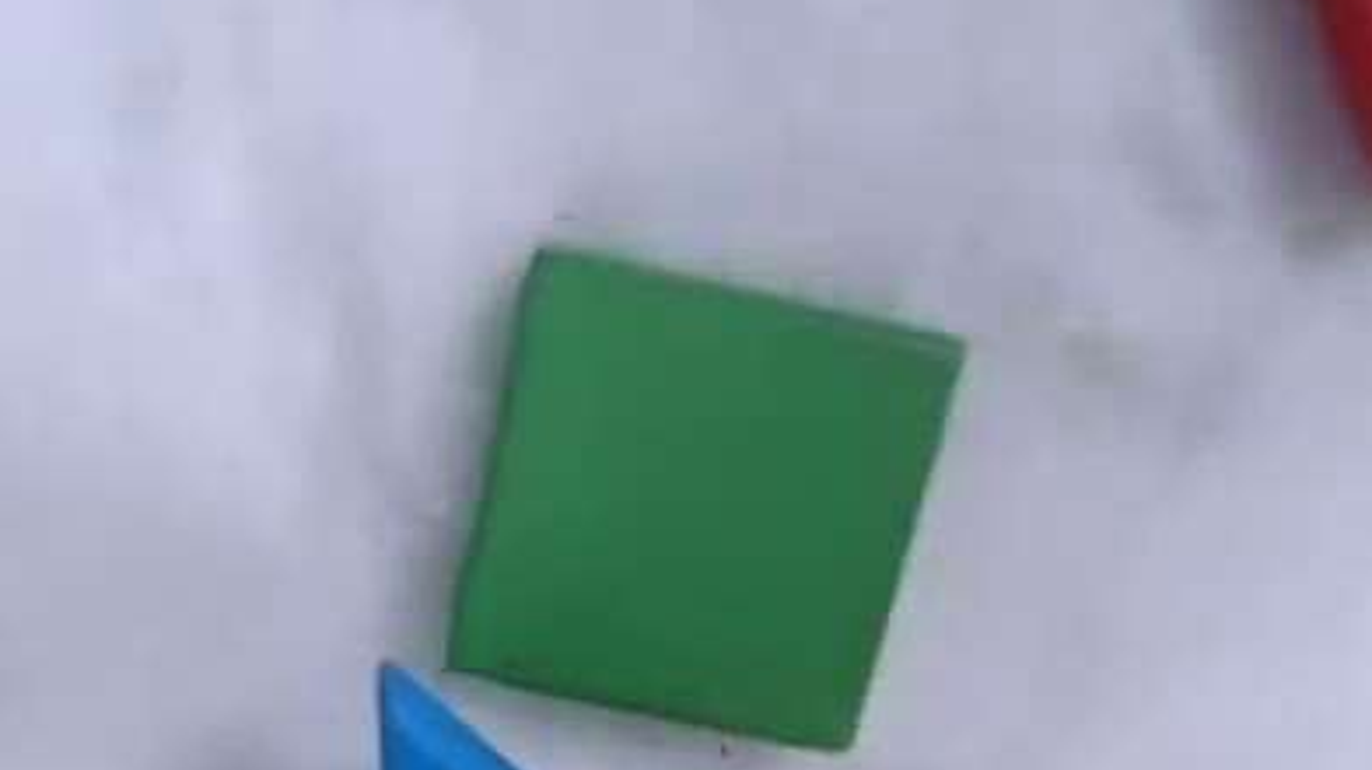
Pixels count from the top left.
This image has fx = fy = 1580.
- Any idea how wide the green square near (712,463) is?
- Something like 1.4 inches.
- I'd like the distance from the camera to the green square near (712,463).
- Roughly 5.1 inches.
